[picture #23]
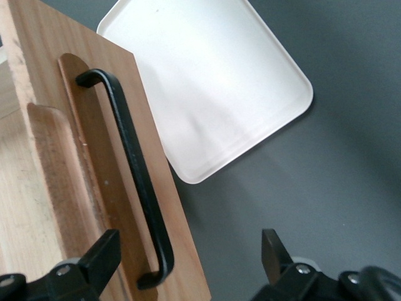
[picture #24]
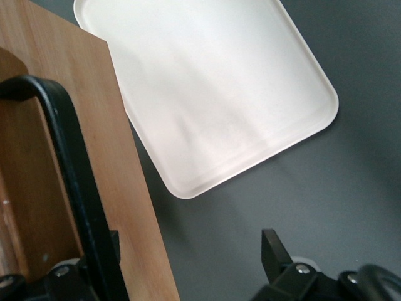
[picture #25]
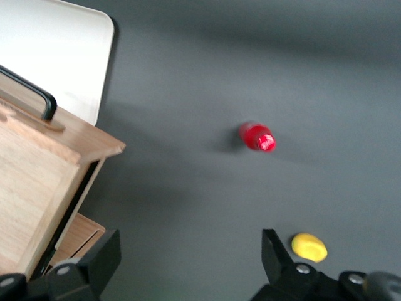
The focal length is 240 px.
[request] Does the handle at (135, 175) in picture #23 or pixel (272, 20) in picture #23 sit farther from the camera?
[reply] Pixel (272, 20) in picture #23
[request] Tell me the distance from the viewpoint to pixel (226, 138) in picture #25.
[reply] 567 mm
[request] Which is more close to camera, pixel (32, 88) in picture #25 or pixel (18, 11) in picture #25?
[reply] Pixel (32, 88) in picture #25
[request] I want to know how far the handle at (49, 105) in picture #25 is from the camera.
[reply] 299 mm
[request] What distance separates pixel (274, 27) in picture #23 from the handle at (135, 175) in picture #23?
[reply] 334 mm
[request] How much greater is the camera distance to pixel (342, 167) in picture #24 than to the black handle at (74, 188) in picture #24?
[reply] 203 mm
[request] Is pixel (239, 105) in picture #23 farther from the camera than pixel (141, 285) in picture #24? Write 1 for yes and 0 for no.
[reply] 1
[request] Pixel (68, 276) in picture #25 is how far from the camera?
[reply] 94 mm
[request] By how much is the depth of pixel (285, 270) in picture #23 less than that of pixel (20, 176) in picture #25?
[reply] 263 mm
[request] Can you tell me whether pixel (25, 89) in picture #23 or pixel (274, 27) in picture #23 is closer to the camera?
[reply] Pixel (25, 89) in picture #23
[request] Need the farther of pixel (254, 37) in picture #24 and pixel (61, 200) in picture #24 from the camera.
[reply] Pixel (254, 37) in picture #24
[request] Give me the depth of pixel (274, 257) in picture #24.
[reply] 108 mm
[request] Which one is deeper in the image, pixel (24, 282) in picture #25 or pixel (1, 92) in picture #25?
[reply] Pixel (1, 92) in picture #25
